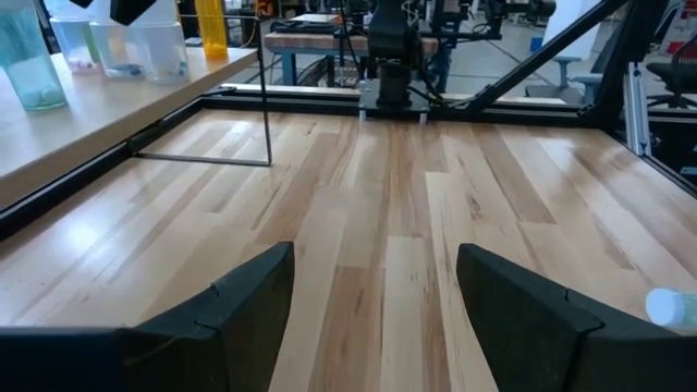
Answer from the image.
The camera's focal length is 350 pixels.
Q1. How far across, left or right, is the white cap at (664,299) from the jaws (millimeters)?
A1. Right by 216 millimeters.

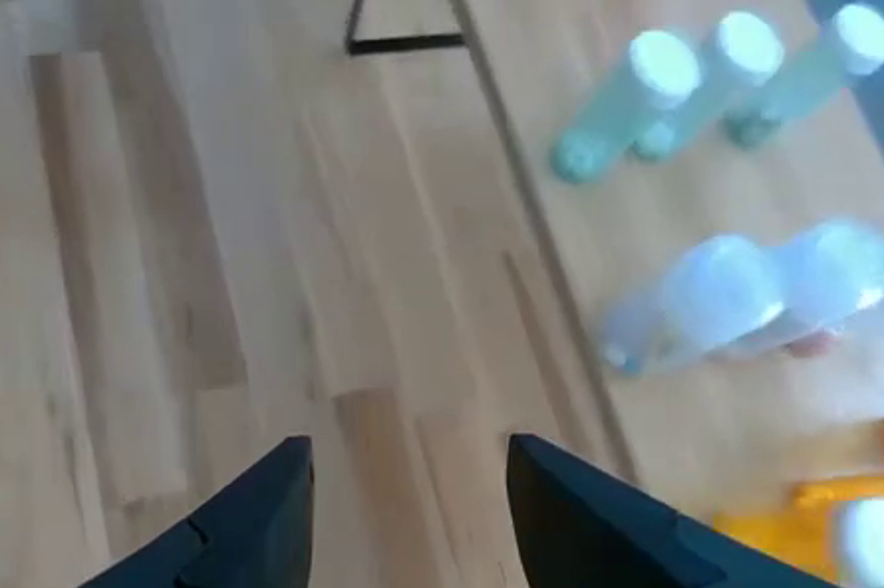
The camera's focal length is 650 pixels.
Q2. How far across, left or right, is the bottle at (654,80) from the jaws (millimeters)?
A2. Right by 88 millimeters.

